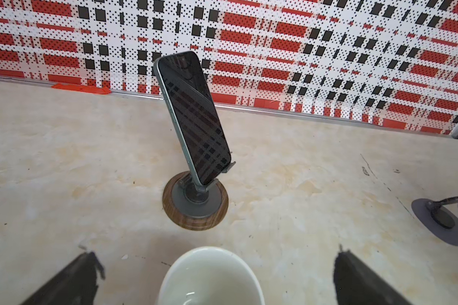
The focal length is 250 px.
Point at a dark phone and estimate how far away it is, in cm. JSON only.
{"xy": [179, 71], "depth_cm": 28.5}
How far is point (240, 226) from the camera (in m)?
0.339
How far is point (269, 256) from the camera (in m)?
0.313
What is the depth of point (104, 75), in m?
0.565
